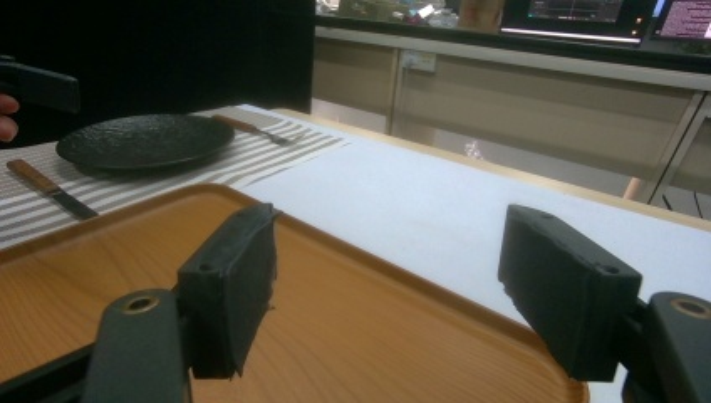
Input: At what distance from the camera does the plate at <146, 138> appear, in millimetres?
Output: 511 millimetres
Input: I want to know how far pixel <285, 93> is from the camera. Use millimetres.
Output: 987 millimetres
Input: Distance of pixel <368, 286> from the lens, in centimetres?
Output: 28.4 centimetres
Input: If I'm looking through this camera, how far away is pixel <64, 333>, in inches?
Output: 8.8 inches
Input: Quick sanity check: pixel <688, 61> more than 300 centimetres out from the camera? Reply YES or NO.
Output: NO
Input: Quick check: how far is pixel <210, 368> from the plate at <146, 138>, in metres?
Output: 0.530 metres
